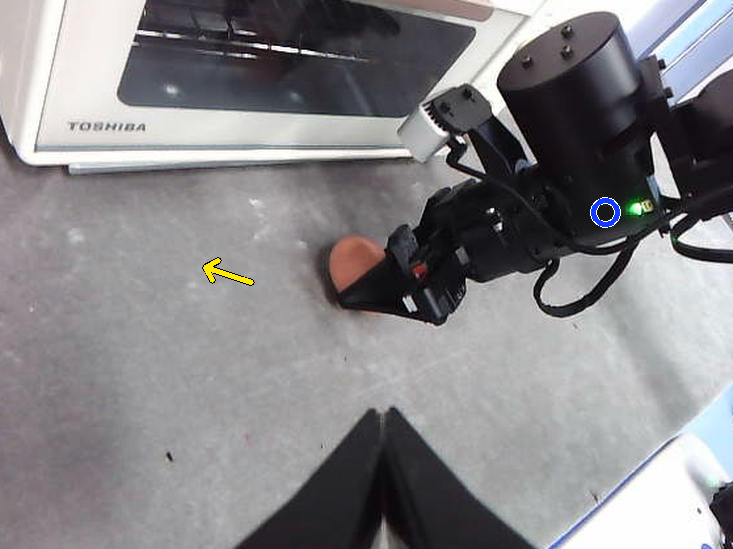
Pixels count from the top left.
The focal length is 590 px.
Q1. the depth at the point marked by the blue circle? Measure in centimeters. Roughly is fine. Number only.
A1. 32

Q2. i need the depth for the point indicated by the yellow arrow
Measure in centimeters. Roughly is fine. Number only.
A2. 38

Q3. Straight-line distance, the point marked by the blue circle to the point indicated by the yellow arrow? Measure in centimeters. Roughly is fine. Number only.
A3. 24

